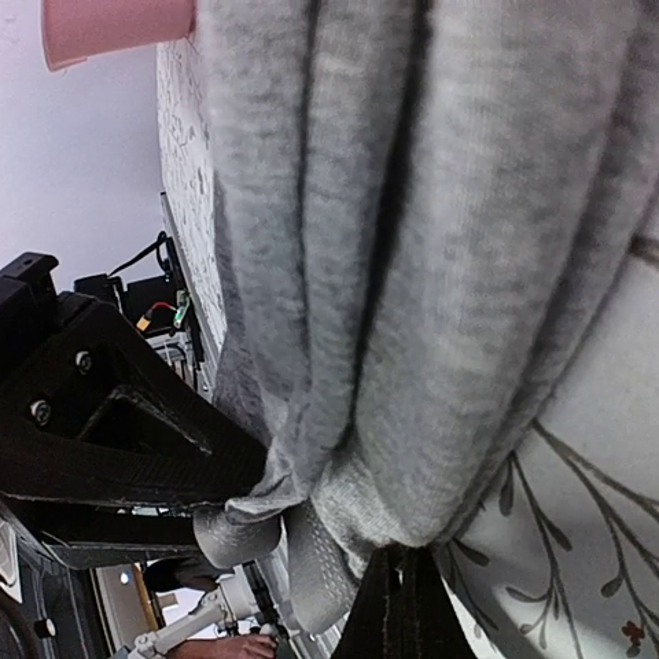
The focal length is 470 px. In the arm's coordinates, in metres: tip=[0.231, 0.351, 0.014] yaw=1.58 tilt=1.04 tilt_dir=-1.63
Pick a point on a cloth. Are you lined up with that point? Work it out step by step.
Cloth: pixel (477, 275)
Where the gripper would land if it went straight down: (427, 554)
Gap right in the picture: about 0.028 m
Gap up in the picture: about 0.072 m
Picture right, in the arm's axes = (cos(yaw), sin(yaw)) = (cos(1.58), sin(1.58)) = (-0.009, 1.000)
Picture up, in the arm's axes = (-sin(yaw), cos(yaw)) = (-1.000, -0.009)
Move = gap right * picture right + gap up * picture up = 0.028 * (-0.009, 1.000) + 0.072 * (-1.000, -0.009) = (-0.072, 0.027) m
Target = tip + move = (0.231, 0.351) + (-0.072, 0.027) = (0.159, 0.378) m
Distance to move = sqrt((-0.072)^2 + 0.027^2) = 0.077 m
Lined up (within 0.02 m)? 0.077 >= 0.02, so no
